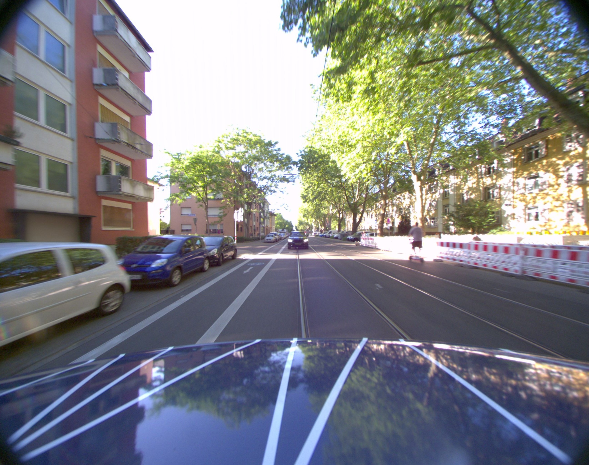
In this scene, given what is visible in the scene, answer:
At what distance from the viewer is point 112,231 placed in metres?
11.8

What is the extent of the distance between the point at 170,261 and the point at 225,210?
30.4 metres

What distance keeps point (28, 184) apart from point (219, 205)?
2545 centimetres

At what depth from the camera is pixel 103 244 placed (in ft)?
36.5

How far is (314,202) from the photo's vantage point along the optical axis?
51246 mm

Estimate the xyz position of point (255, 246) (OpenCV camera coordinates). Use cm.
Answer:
(-483, 144, 2454)

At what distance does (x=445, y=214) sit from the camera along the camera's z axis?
90.5 ft

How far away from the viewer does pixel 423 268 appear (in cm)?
954

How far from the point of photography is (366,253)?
16.1 meters

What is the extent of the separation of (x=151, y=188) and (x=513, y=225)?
32.5 meters

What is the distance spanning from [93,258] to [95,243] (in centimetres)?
929

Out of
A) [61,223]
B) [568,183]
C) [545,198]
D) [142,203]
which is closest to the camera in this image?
[61,223]

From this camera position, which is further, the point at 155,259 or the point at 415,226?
the point at 415,226

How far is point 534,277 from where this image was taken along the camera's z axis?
254 inches

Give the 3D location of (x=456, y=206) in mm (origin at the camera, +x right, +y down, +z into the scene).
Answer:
(19832, -3529, 25458)

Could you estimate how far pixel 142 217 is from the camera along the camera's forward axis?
13.9 meters

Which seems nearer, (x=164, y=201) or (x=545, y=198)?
(x=545, y=198)

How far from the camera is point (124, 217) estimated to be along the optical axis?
1256 centimetres

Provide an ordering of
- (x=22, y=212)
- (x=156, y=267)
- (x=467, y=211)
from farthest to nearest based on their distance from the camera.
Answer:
1. (x=467, y=211)
2. (x=22, y=212)
3. (x=156, y=267)

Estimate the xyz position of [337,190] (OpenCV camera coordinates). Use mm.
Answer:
(8007, -8458, 39373)

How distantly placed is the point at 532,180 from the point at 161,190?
3964 cm

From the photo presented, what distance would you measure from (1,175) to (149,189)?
575 cm

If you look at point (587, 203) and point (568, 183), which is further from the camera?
point (568, 183)
